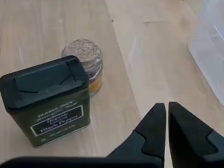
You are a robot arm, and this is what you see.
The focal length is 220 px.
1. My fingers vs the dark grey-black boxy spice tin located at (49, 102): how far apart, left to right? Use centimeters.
left 7.8 cm
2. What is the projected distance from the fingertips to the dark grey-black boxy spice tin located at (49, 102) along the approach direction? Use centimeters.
4.2 cm
